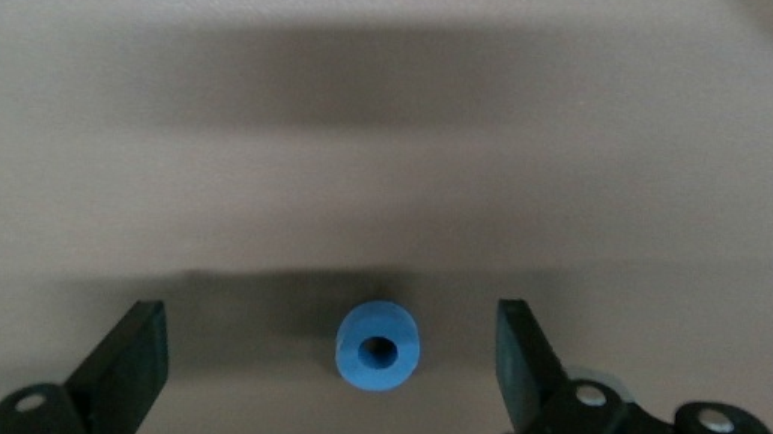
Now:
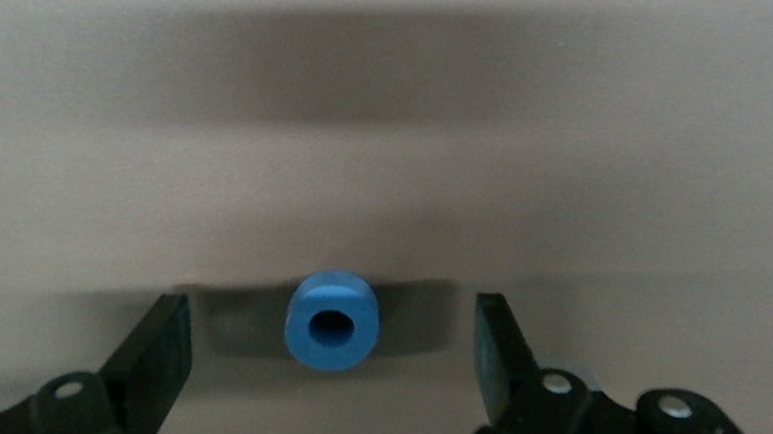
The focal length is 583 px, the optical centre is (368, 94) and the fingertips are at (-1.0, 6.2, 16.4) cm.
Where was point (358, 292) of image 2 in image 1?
[401, 320]
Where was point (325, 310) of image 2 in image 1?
[372, 336]
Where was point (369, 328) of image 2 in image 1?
[410, 352]
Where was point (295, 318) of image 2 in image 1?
[346, 343]
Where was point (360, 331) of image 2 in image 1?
[402, 355]
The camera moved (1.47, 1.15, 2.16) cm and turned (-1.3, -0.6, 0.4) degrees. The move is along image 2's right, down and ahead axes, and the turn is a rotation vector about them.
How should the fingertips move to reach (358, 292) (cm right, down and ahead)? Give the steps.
In image 1: (401, 320)
Lens distortion: small
With the camera's turn undone = (401, 320) rotated by (1.3, 0.6, -0.4) degrees = (408, 305)
Shift in x = 408 - 358 = 50 px
Pixels from centre = 408 - 368 = 40 px
Depth = (focal length * move right - pixels from centre * move ahead) / shift = (583 * 1.47 - 40 * 2.16) / 50 = (857.01 - 86.4) / 50 = 770.61 / 50 = 15.4 cm
Right of the camera = (x - centre x) * depth / focal length = (358 - 368) * 15.4 / 583 = -0.3 cm
Down from the camera = (y - centre y) * depth / focal length = (292 - 94) * 15.4 / 583 = 5.2 cm
Offset = (right, down, depth) - fingertips = (-0.3, 5.2, 15.4) - (-1.0, 6.2, 16.4) = (0.7, -1.0, -1.0) cm
If I closed now, would that point be between the fingertips? maybe
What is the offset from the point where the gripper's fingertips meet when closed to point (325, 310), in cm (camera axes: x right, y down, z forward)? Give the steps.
In image 1: (372, 336)
Lens distortion: small
With the camera's turn undone = (372, 336) rotated by (1.3, 0.6, -0.4) degrees = (380, 321)
Shift in x = 380 - 325 = 55 px
Pixels from centre = 380 - 368 = 12 px
Depth = (focal length * move right - pixels from centre * move ahead) / shift = (583 * 1.47 - 12 * 2.16) / 55 = (857.01 - 25.92) / 55 = 831.09 / 55 = 15.1 cm
Right of the camera = (x - centre x) * depth / focal length = (325 - 368) * 15.1 / 583 = -1.1 cm
Down from the camera = (y - centre y) * depth / focal length = (310 - 94) * 15.1 / 583 = 5.6 cm
Offset = (right, down, depth) - fingertips = (-1.1, 5.6, 15.1) - (-1.0, 6.2, 16.4) = (-0.1, -0.6, -1.3) cm
If I closed now, would that point be between the fingertips? yes
